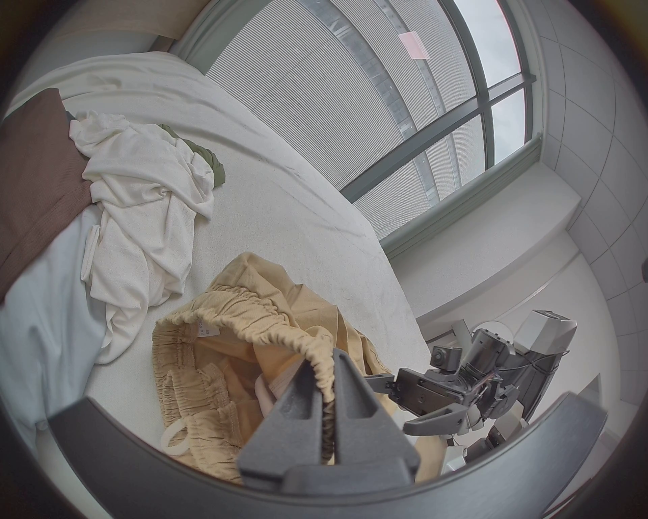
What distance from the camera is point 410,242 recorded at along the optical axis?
1851 mm

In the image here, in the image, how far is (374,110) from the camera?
98.2cm

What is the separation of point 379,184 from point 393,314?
1107 mm

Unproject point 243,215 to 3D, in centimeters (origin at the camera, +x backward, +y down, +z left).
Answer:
(-30.3, -8.2, 15.0)

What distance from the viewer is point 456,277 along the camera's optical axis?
1.61 meters

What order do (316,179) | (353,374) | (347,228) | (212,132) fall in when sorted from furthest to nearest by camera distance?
(316,179) > (347,228) > (212,132) > (353,374)

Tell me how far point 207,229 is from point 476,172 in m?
2.42

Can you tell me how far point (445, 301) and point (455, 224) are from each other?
881 mm

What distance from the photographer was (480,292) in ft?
5.48

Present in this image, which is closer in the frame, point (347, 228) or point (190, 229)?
point (190, 229)

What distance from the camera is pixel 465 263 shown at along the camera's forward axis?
1587 millimetres

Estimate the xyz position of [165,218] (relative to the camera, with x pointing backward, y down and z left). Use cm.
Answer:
(-14.1, -4.2, 16.6)

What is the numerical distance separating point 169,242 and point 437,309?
2.15 meters

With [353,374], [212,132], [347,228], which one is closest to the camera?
[353,374]

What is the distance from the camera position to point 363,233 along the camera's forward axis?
1.08 m

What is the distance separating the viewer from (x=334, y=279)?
44.6 centimetres

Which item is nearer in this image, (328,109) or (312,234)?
(312,234)

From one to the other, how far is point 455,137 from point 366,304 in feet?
5.57

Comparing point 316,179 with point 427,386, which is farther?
point 316,179

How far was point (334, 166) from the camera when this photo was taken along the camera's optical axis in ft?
4.21

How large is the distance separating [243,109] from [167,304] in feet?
3.18

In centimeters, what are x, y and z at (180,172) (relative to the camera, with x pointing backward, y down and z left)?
(-16.9, -11.1, 18.3)

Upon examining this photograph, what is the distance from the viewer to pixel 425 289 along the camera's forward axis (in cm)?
176.1
